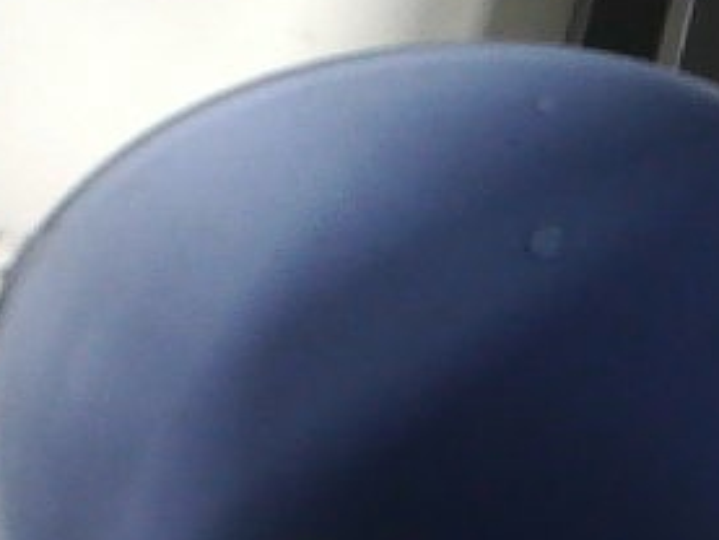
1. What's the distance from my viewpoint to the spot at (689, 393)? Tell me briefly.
The depth of the spot at (689, 393) is 5.5 in.
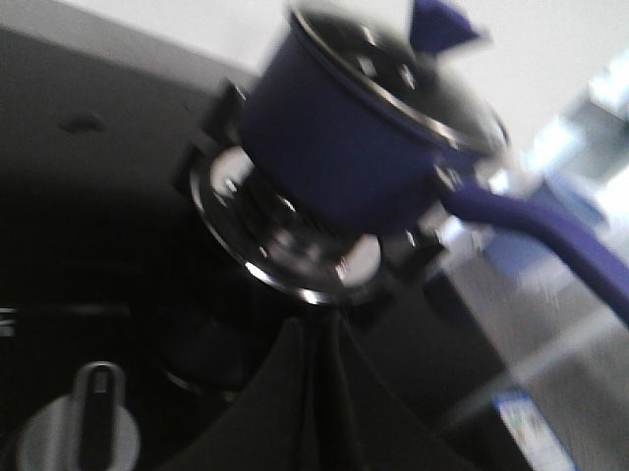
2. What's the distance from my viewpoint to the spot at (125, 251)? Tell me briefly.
The depth of the spot at (125, 251) is 11.5 in.
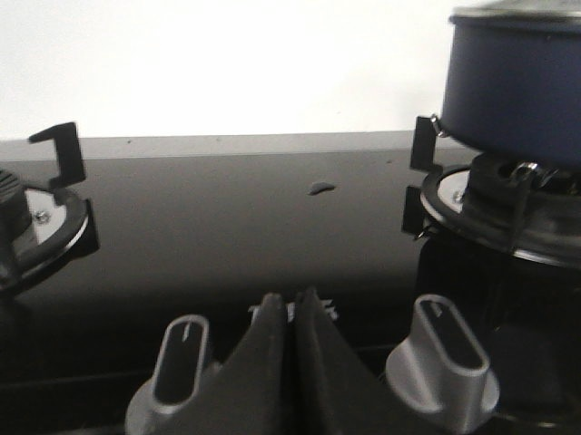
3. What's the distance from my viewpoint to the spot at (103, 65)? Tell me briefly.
The depth of the spot at (103, 65) is 19.9 in.
